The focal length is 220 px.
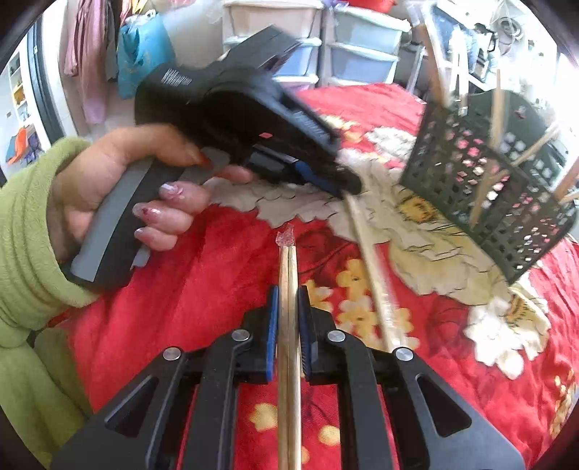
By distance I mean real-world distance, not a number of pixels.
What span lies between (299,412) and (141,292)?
0.123m

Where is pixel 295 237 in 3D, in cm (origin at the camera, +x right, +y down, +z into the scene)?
(0.6, 0.0, 16.2)

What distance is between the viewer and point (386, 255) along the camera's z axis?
155mm

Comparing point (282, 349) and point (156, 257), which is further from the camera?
point (156, 257)

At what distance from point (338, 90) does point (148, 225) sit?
47.6 centimetres

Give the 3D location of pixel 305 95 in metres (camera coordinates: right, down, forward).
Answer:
(0.035, -0.272, 0.361)

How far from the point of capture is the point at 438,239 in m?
0.164

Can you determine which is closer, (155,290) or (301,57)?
(155,290)

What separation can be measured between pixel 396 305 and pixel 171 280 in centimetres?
15.2

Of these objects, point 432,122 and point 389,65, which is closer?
point 432,122

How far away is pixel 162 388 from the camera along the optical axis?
0.155 feet

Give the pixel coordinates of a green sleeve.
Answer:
(30, 241)

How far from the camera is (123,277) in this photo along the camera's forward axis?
106mm

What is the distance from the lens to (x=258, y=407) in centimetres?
9.2

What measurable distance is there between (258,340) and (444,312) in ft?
0.449

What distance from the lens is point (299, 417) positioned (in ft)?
0.261

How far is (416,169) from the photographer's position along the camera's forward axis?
0.187 meters

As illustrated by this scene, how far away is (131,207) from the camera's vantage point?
0.098 m
